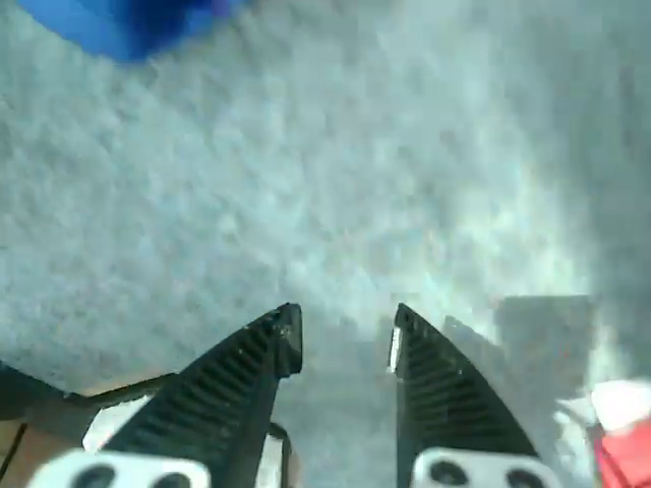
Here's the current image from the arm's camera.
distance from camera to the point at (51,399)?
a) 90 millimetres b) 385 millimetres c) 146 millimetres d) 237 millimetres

d

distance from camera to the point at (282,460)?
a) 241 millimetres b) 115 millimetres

a

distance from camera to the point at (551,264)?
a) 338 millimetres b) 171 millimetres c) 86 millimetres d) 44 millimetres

b

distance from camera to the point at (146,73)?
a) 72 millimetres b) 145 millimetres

b

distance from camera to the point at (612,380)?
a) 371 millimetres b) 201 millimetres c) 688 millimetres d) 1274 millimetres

b

